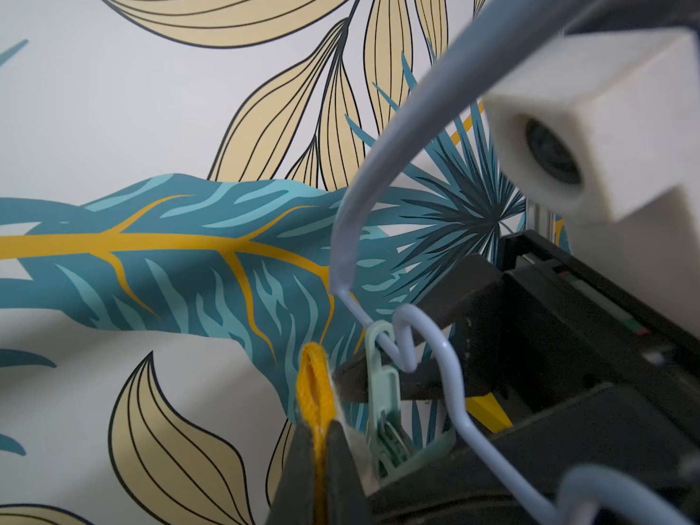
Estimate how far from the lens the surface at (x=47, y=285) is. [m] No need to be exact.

Roughly 0.19 m.

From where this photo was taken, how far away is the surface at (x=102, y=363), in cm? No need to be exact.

Roughly 22 cm from the viewpoint.

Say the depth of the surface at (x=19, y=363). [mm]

Its depth is about 191 mm.

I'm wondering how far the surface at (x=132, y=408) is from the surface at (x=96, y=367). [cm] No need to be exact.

approx 4 cm

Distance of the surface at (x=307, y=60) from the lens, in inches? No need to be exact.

Somewhere near 11 in.

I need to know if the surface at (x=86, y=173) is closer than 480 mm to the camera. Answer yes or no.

Yes

